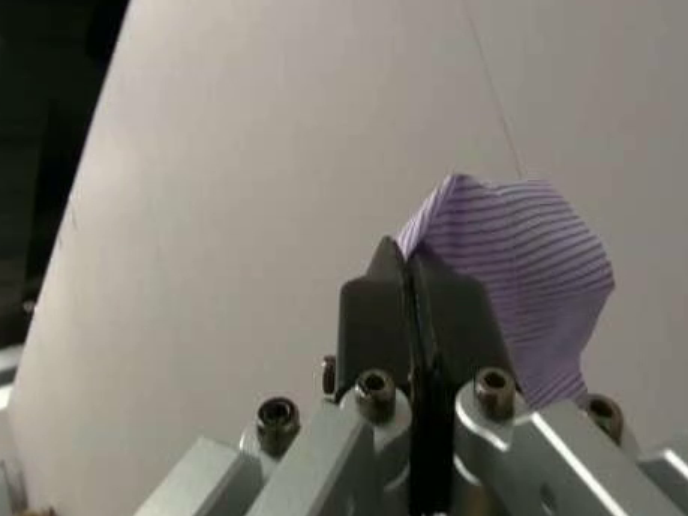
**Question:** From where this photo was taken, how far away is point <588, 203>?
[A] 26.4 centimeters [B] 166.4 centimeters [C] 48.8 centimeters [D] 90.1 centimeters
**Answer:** [C] 48.8 centimeters

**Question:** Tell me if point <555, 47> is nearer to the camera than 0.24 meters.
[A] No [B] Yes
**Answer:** [A] No

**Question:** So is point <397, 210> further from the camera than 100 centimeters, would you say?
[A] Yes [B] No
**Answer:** [B] No

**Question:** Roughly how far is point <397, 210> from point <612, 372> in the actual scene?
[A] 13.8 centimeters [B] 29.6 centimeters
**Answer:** [B] 29.6 centimeters

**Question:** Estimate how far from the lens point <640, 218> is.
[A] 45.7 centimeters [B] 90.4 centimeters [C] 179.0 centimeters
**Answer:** [A] 45.7 centimeters

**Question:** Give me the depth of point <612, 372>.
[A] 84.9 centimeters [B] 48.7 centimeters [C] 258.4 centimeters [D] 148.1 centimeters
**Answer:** [B] 48.7 centimeters

